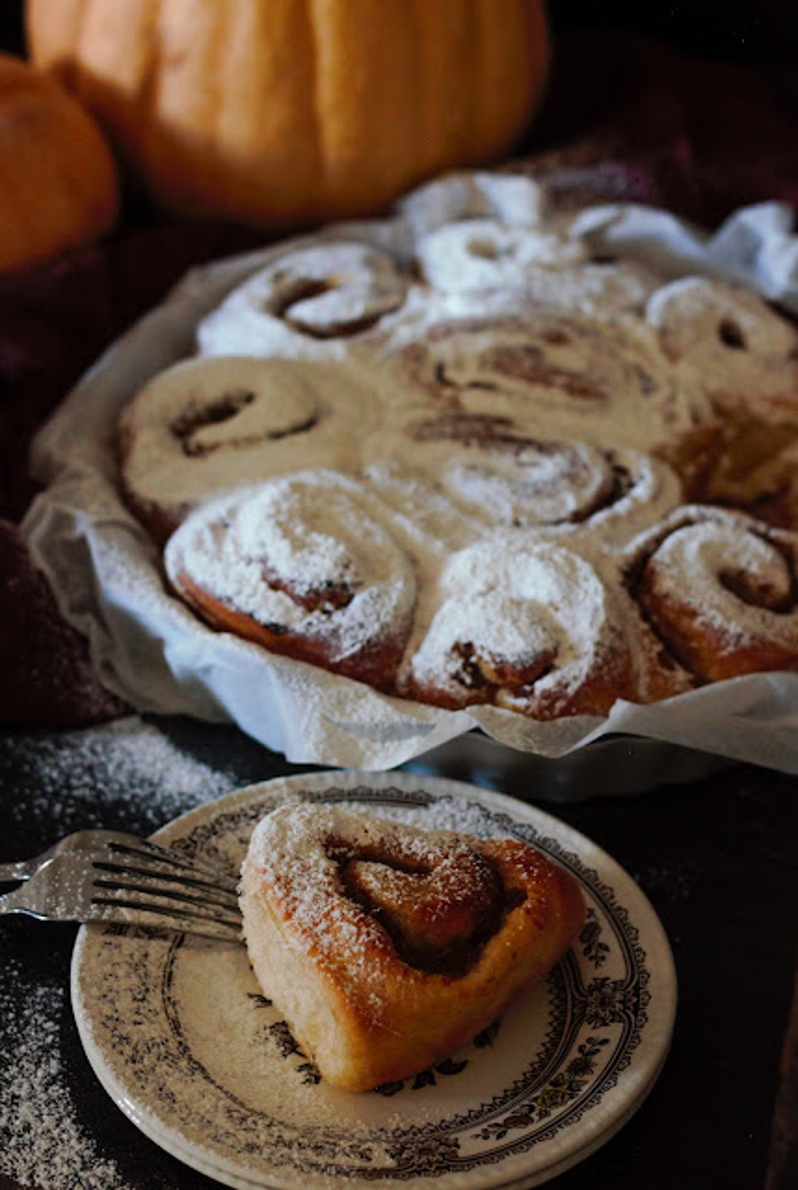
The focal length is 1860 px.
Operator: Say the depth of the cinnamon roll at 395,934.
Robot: About 19.0 in from the camera.
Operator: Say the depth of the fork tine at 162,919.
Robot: About 20.0 in from the camera.
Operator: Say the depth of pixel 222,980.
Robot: About 19.8 in from the camera.
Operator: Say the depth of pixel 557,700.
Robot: About 23.8 in from the camera.
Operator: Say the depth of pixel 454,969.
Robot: About 18.9 in from the camera.
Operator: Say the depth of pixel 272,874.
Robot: About 19.4 in from the camera.
